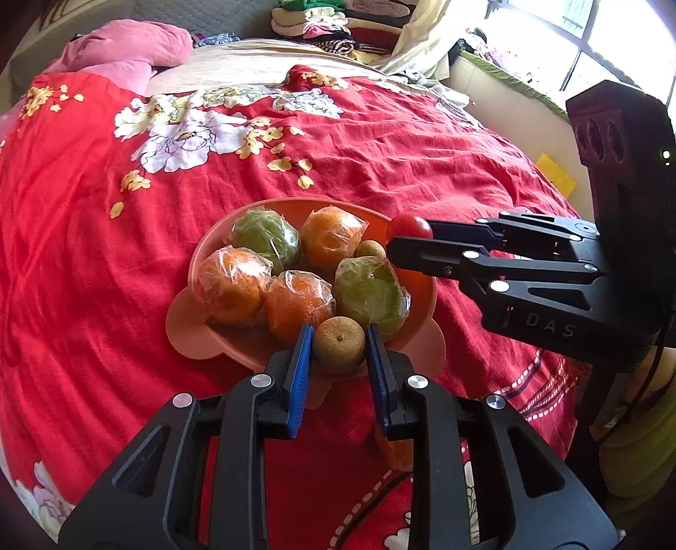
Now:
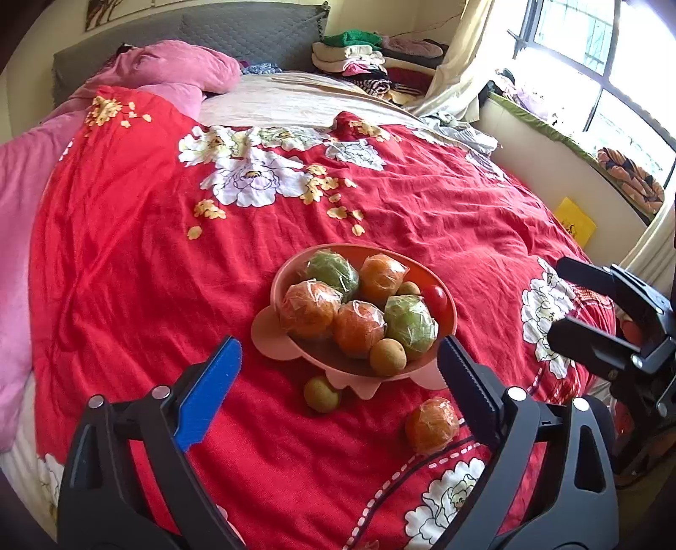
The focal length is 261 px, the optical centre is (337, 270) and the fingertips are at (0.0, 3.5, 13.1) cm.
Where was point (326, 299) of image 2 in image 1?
[247, 272]
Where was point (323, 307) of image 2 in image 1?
[243, 284]
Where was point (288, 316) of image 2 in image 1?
[201, 299]
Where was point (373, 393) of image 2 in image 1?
[323, 398]
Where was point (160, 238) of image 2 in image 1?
[84, 223]
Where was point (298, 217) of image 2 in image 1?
[233, 174]
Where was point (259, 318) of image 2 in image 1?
[174, 304]
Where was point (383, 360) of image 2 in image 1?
[329, 350]
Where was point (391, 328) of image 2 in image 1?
[342, 303]
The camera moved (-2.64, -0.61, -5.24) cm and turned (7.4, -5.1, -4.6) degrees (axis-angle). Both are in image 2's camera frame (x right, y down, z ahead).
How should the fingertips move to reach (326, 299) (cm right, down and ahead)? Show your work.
Match in image 1: (247, 272)
Lens distortion: small
With the camera's turn undone = (247, 272) rotated by (-7.4, 5.1, 4.6) degrees = (271, 299)
Disparity in x = 271 - 326 = -55 px
Pixels from centre = 271 - 337 = -66 px
Depth = (focal length * move right - pixels from centre * move ahead) / disparity = (261 * (-2.64) - (-66) * (-5.24)) / (-55) = (-689.04 - 345.84) / (-55) = -1034.88 / (-55) = 18.8 cm
Right of the camera = (x - centre x) * depth / focal length = (326 - 337) * 18.8 / 261 = -0.8 cm
Down from the camera = (y - centre y) * depth / focal length = (299 - 270) * 18.8 / 261 = 2.1 cm
From the fingertips = (right, down, depth) - fingertips = (-0.8, 2.1, 18.8) - (0.0, 3.5, 13.1) = (-0.8, -1.4, 5.7) cm
Between the fingers? no
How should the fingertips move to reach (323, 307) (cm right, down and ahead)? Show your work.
Match in image 1: (243, 284)
Lens distortion: small
With the camera's turn undone = (243, 284) rotated by (-7.4, 5.1, 4.6) degrees = (265, 311)
Disparity in x = 265 - 323 = -58 px
Pixels from centre = 265 - 337 = -72 px
Depth = (focal length * move right - pixels from centre * move ahead) / disparity = (261 * (-2.64) - (-72) * (-5.24)) / (-58) = (-689.04 - 377.28) / (-58) = -1066.32 / (-58) = 18.4 cm
Right of the camera = (x - centre x) * depth / focal length = (323 - 337) * 18.4 / 261 = -1.0 cm
Down from the camera = (y - centre y) * depth / focal length = (307 - 270) * 18.4 / 261 = 2.6 cm
From the fingertips = (right, down, depth) - fingertips = (-1.0, 2.6, 18.4) - (0.0, 3.5, 13.1) = (-1.0, -0.9, 5.3) cm
Between the fingers? no
